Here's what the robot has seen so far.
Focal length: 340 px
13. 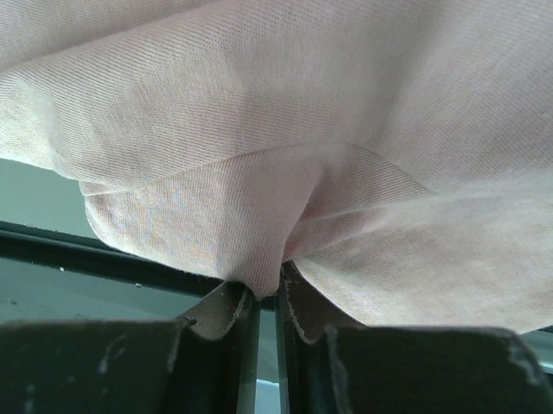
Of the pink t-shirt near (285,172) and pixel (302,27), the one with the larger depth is the pink t-shirt near (285,172).
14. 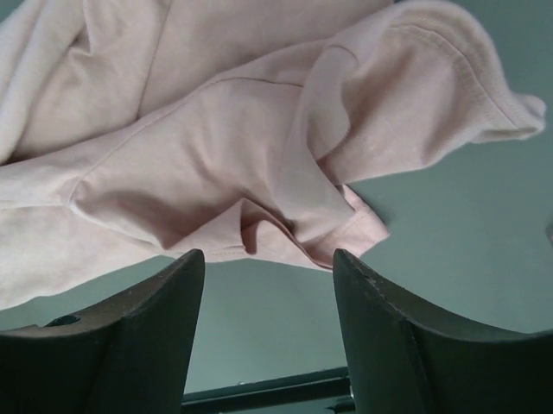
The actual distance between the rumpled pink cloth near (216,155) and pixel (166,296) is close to 10.8 cm.
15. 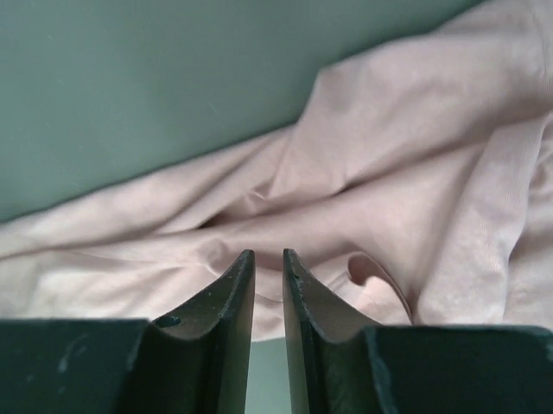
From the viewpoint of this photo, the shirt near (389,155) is 18.1 cm away.
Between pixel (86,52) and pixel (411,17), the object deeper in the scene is pixel (86,52).
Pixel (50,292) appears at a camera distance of 32.0 cm.
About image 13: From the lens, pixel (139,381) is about 3.0 cm away.
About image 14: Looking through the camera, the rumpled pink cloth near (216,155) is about 18.8 cm away.
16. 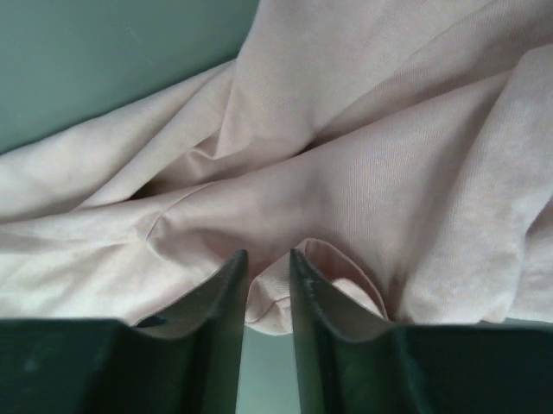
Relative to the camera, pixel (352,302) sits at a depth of 8.9 cm.
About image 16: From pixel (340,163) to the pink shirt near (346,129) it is 1.4 cm.
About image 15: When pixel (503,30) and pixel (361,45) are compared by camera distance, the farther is pixel (361,45).
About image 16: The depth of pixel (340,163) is 14.2 cm.
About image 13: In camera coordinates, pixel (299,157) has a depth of 10.5 cm.
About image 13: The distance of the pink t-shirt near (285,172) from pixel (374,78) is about 3.7 cm.
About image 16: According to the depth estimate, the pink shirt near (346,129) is 14.0 cm from the camera.
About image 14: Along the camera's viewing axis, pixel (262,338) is 30.1 cm out.
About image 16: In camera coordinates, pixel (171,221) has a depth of 18.4 cm.
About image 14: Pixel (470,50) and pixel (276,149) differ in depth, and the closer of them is pixel (470,50).
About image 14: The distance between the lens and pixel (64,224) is 23.9 cm.
